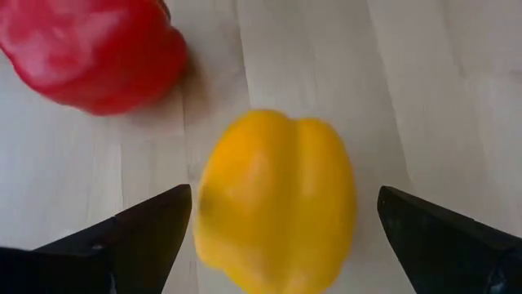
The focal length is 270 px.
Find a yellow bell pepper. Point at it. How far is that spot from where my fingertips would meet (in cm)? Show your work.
Where the fingertips would meet: pixel (287, 196), depth ≈ 11.0 cm
Yellow bell pepper: pixel (276, 220), depth ≈ 10.2 cm
Ahead = object depth − fingertip depth = 10.2 − 11.0 = -0.8 cm
Right of the fingertips ≈ -0.5 cm
Down from the fingertips ≈ 0.8 cm
Distance = √(ahead² + right² + down²) = √((-0.8)² + (-0.5)² + 0.8²) = 1.2 cm
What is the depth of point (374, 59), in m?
0.179
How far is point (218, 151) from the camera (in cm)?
11.3
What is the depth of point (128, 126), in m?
0.185
